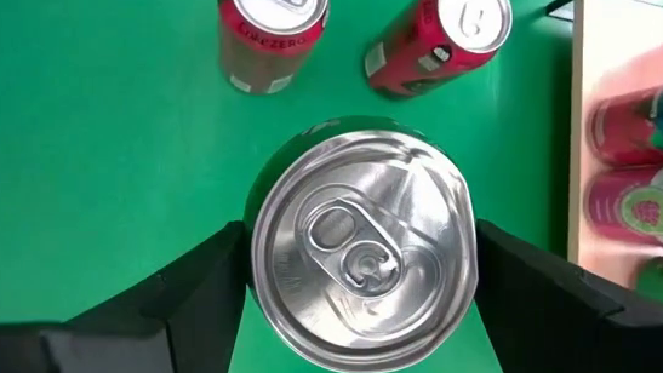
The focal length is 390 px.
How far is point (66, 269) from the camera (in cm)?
29.0
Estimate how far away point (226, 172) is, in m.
0.322
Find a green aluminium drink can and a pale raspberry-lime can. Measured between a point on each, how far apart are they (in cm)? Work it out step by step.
Green aluminium drink can: pixel (359, 213), depth ≈ 8.9 cm
Pale raspberry-lime can: pixel (650, 204), depth ≈ 29.6 cm
Offset in the image plane ≈ 23.8 cm
Depth offset = 29.6 - 8.9 = 20.7 cm
Straight-line distance = √(offset in the image plane² + depth offset²) = √(23.8² + 20.7²) = 31.5 cm
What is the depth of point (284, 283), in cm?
8.9
